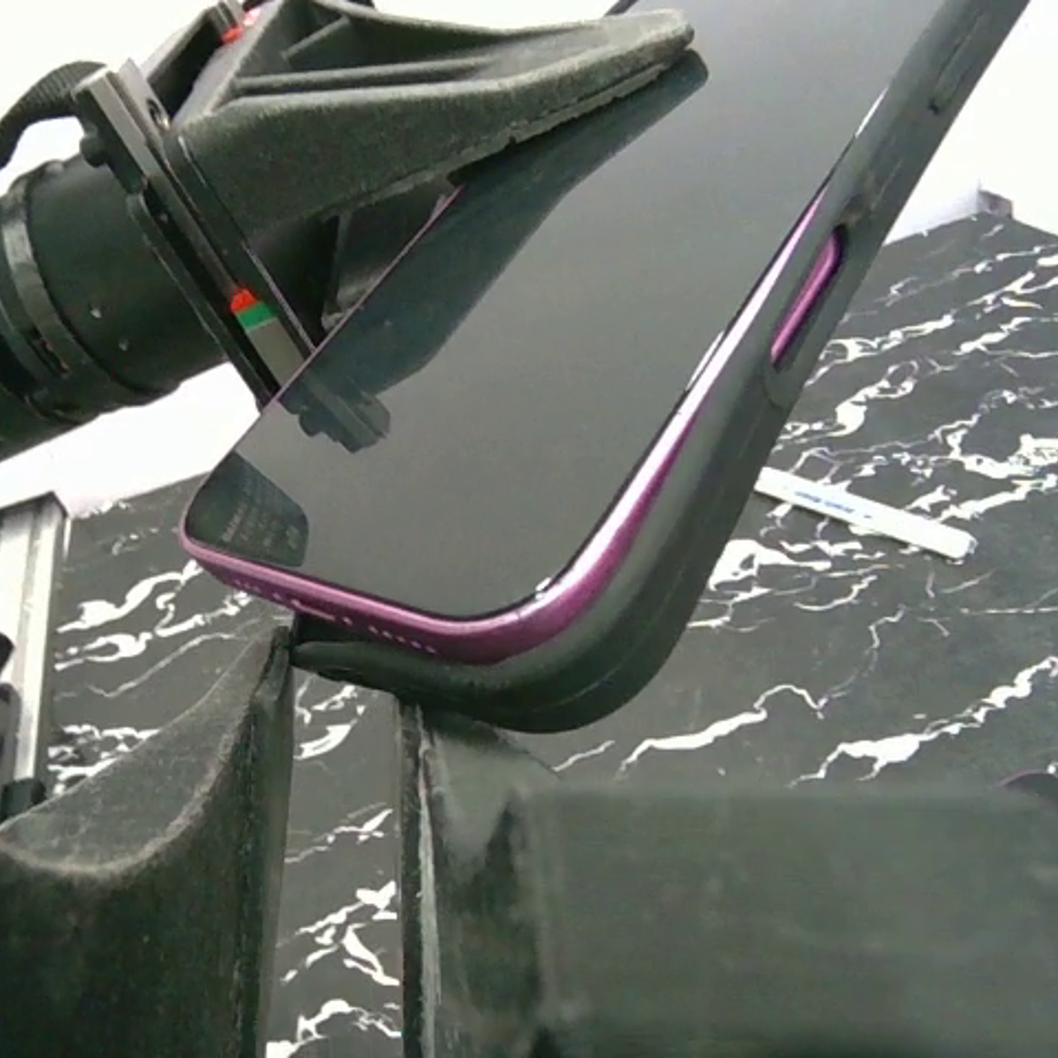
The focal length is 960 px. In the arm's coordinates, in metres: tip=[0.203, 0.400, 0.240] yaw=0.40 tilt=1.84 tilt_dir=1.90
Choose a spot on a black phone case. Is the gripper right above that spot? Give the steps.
Black phone case: pixel (552, 688)
Going straight down, the gripper lands at: (343, 651)
Gap right in the image ≈ 0.030 m
Gap up in the image ≈ -0.048 m
Image right, in the arm's axes = (cos(yaw), sin(yaw)) = (cos(0.40), sin(0.40)) = (0.921, 0.389)
Image up, in the arm's axes = (-sin(yaw), cos(yaw)) = (-0.389, 0.921)
Move = gap right × image right + gap up × image up = 0.030 × (0.921, 0.389) + (-0.048) × (-0.389, 0.921) = (0.046, -0.033) m
New position = tip + move = (0.203, 0.400) + (0.046, -0.033) = (0.249, 0.367) m
Distance to move = √(0.046² + (-0.033)²) = 0.057 m
Lined up (within 0.02 m)? 0.057 ≥ 0.02, so no
